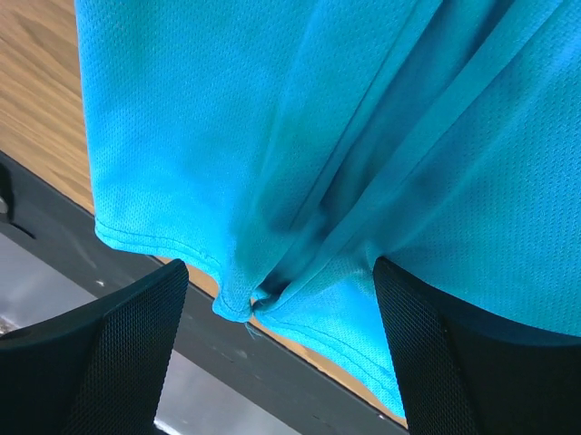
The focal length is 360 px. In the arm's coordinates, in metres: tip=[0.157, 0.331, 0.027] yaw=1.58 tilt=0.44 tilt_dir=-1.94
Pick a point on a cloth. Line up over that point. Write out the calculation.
Cloth: at (281, 144)
Where the gripper would land: (278, 265)
Gap right in the picture ≈ -0.002 m
Gap up in the picture ≈ 0.053 m
Picture right, in the arm's axes = (cos(yaw), sin(yaw)) = (cos(1.58), sin(1.58)) = (-0.009, 1.000)
Picture up, in the arm's axes = (-sin(yaw), cos(yaw)) = (-1.000, -0.009)
Move = gap right * picture right + gap up * picture up = -0.002 * (-0.009, 1.000) + 0.053 * (-1.000, -0.009) = (-0.053, -0.002) m
Goal = tip + move = (0.157, 0.331) + (-0.053, -0.002) = (0.104, 0.329) m
Length of the move = sqrt((-0.053)^2 + (-0.002)^2) = 0.053 m
Lined up already (within 0.02 m)? 0.053 >= 0.02, so no
